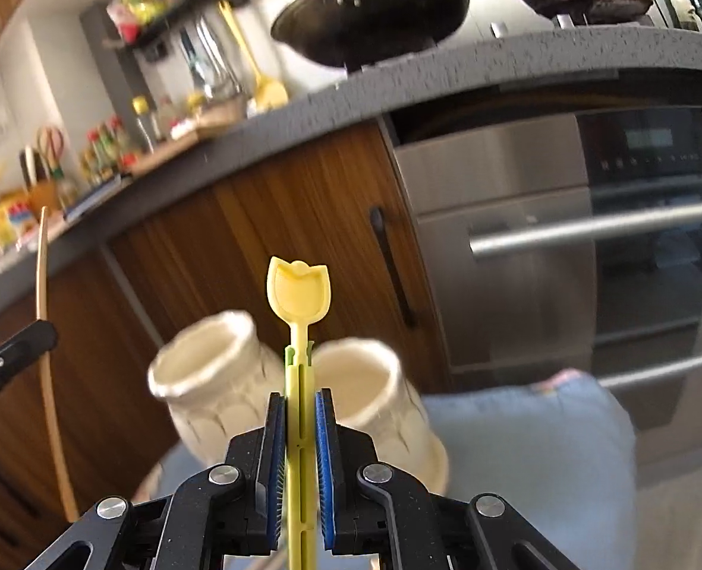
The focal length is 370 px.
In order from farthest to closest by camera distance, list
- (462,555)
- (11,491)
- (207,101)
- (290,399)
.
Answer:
(207,101) > (11,491) > (290,399) > (462,555)

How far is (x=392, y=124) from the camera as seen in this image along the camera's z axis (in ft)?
1.175

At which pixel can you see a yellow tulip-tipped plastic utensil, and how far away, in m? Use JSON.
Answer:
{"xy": [298, 303], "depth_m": 0.135}

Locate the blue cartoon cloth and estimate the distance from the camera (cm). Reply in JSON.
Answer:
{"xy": [528, 457], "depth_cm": 22.9}

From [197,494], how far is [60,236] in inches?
20.83

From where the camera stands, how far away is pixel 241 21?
0.772 meters

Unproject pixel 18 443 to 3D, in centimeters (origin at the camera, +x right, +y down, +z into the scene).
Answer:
(-43.1, 20.3, 29.7)

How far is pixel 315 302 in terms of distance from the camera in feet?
0.448

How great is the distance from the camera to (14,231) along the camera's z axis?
0.606m

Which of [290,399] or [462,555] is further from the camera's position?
[290,399]

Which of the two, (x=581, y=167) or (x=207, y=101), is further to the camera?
(x=207, y=101)

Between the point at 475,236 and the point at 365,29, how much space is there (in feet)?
1.139

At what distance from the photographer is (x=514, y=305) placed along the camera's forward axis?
40.3cm

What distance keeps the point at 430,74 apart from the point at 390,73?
0.036m

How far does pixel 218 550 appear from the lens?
0.058 metres

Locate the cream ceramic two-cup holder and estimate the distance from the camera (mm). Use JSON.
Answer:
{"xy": [218, 374], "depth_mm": 192}

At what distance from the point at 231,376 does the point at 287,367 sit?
0.090 metres

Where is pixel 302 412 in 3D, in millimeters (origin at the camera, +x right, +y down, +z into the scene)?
(-16, 42, 115)

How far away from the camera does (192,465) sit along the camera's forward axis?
0.316m

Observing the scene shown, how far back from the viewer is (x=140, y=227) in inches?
18.56
